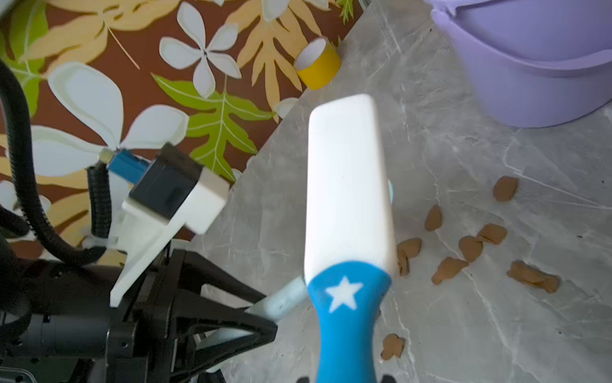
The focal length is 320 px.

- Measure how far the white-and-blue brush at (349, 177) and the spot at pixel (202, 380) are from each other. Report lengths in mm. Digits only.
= 440
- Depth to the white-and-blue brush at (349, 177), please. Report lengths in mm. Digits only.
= 128
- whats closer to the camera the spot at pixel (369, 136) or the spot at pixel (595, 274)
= spot at pixel (369, 136)
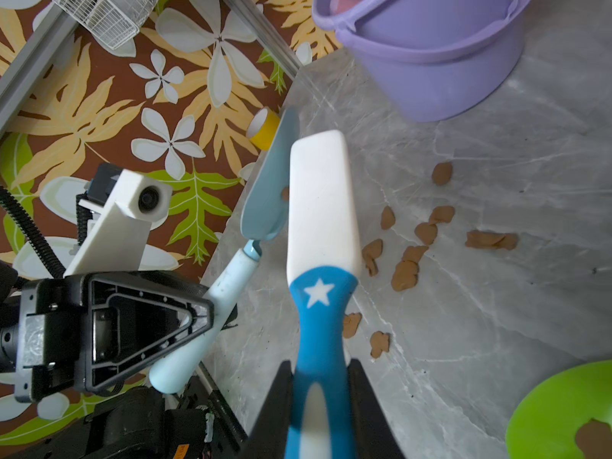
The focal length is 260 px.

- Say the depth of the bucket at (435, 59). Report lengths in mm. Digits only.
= 236
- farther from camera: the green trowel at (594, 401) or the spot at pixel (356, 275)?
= green trowel at (594, 401)
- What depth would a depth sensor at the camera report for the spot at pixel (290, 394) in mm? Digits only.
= 80
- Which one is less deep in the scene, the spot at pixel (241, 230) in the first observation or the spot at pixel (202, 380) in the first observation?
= spot at pixel (202, 380) in the first observation
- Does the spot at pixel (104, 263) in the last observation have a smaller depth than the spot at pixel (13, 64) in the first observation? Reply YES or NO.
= YES.
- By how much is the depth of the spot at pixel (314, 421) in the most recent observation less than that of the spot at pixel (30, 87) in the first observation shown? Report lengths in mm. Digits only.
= 459
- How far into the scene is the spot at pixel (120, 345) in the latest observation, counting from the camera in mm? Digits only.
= 170
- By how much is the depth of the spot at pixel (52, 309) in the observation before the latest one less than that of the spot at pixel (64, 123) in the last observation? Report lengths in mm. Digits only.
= 279
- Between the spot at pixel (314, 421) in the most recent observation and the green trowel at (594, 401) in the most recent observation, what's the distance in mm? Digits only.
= 213
